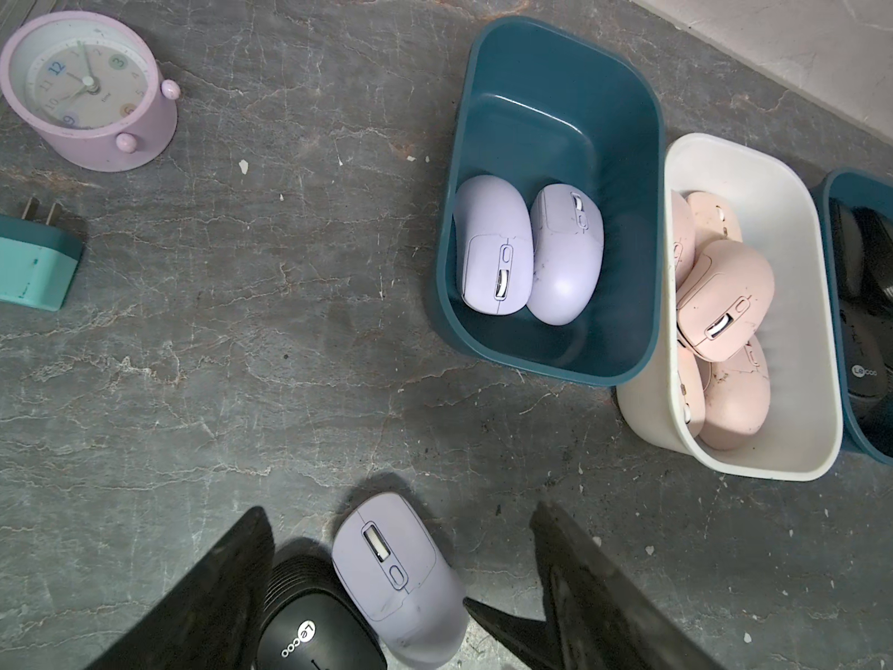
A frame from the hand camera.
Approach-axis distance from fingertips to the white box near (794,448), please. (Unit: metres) 0.157 m
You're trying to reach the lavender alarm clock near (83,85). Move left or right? left
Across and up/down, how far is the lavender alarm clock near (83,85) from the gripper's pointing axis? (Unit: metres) left 0.209 m / up 0.106 m
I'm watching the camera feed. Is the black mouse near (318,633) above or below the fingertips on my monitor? below
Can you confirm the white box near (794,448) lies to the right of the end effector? yes
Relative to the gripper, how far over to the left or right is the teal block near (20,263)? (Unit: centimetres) left 22.2 cm
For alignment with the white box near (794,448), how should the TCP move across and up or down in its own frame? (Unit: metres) right 0.306 m / down 0.129 m
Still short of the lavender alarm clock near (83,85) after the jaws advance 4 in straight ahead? yes
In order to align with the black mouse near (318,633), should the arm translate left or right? left
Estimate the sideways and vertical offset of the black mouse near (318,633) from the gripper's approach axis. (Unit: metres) left 0.050 m / down 0.162 m
